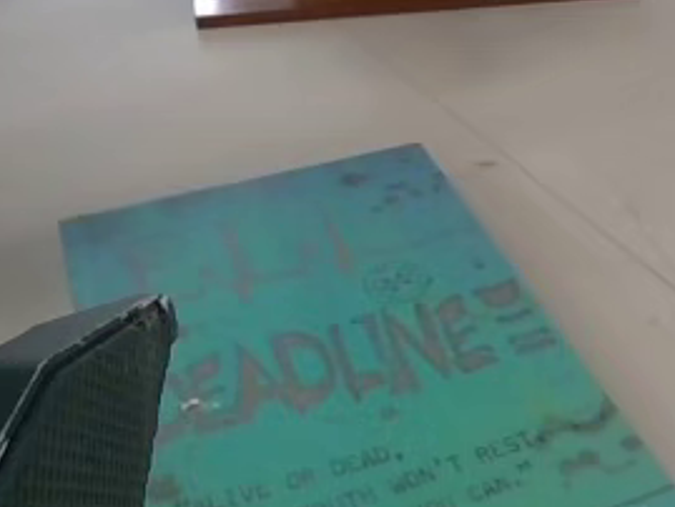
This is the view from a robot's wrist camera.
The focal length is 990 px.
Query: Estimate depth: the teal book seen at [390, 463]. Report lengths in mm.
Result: 325 millimetres
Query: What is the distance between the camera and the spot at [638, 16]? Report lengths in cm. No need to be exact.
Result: 63 centimetres
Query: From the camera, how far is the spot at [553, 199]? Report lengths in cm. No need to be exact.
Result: 48 centimetres
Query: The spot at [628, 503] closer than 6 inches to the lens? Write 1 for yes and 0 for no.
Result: 0
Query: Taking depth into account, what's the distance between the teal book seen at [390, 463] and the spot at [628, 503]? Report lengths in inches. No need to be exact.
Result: 3 inches
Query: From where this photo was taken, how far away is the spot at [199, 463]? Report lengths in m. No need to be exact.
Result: 0.33 metres
